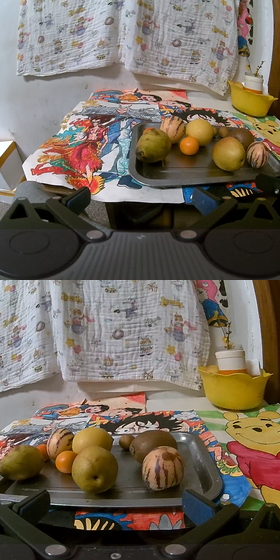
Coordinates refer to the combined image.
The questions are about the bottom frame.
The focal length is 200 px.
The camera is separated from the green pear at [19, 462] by 24 cm.
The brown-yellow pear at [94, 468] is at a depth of 20 cm.
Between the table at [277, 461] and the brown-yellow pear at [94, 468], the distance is 27 cm.
